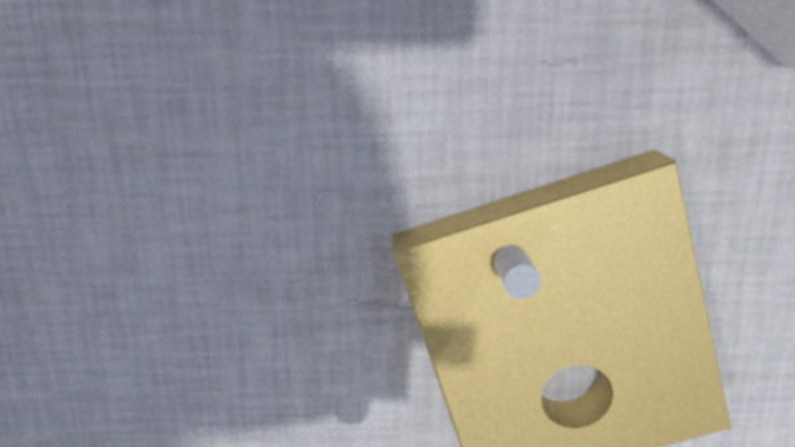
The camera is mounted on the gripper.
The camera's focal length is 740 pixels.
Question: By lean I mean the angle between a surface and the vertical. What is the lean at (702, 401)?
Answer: 90°

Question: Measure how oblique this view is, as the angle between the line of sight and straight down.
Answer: 16°

